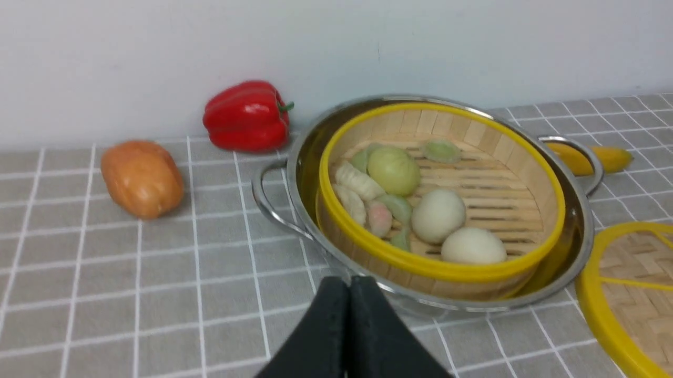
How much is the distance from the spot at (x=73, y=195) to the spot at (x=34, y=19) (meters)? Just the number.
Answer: 0.157
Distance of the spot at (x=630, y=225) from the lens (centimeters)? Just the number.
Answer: 49.3
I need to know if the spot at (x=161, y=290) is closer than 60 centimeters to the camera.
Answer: Yes
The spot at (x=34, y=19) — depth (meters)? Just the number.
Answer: 0.407
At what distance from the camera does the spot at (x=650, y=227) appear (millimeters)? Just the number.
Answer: 494
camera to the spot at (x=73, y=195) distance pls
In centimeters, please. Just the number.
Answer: 44.4
